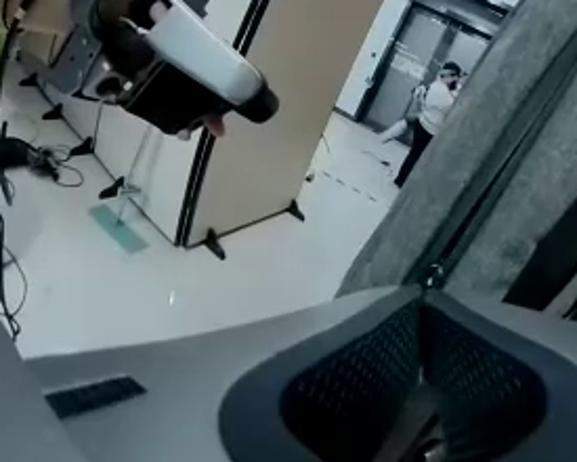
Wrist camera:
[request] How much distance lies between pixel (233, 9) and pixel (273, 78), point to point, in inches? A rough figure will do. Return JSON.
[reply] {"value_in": 14}
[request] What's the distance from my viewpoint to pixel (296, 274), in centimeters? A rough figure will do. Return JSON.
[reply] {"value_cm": 180}
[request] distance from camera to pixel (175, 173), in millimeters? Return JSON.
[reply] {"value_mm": 1542}
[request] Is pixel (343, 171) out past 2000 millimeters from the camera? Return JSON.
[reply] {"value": true}
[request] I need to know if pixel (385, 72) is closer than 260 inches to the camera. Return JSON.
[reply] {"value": true}
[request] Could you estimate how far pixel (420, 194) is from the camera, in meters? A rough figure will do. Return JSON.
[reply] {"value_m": 0.12}
